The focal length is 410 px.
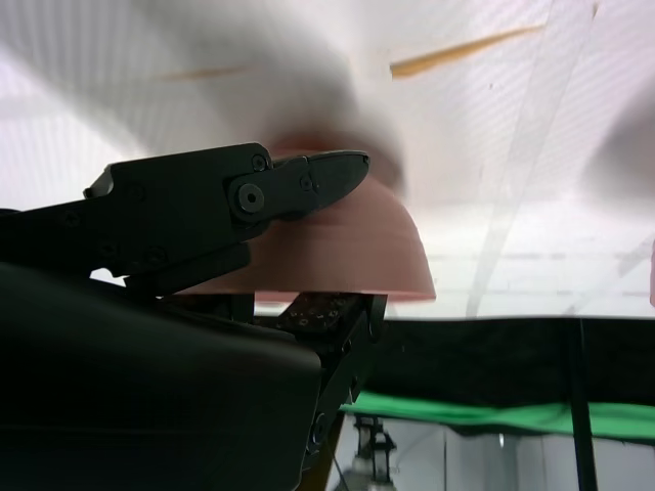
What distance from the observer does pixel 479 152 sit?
176mm

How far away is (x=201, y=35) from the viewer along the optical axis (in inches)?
5.18

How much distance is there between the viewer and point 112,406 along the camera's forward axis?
0.190 feet

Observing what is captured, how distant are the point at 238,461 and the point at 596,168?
0.183m

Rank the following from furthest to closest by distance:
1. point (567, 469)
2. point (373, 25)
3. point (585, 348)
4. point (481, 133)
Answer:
point (567, 469) → point (585, 348) → point (481, 133) → point (373, 25)

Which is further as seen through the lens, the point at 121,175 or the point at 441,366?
the point at 441,366

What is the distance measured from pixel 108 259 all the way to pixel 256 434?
41mm

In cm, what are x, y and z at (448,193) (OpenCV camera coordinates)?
(6.0, -2.8, 20.5)

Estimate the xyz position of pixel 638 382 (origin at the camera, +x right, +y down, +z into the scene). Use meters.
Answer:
(0.436, 0.190, 0.566)

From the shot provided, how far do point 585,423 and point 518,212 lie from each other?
1.601 ft

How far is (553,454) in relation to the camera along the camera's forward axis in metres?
1.276

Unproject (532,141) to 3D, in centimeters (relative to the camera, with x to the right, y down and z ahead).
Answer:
(8.4, -4.4, 16.6)

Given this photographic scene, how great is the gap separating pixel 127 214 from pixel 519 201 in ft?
0.620

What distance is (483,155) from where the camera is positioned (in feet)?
0.583

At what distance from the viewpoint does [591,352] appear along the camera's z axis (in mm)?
589

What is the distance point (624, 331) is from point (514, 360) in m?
0.159

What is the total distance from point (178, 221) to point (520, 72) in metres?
0.125

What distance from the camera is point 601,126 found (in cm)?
15.4

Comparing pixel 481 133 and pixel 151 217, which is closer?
pixel 151 217

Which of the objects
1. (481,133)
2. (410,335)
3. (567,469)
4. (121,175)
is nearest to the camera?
(121,175)

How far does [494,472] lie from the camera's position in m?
1.285

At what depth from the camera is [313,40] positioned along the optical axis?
0.428 feet

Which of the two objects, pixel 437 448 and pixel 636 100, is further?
pixel 437 448
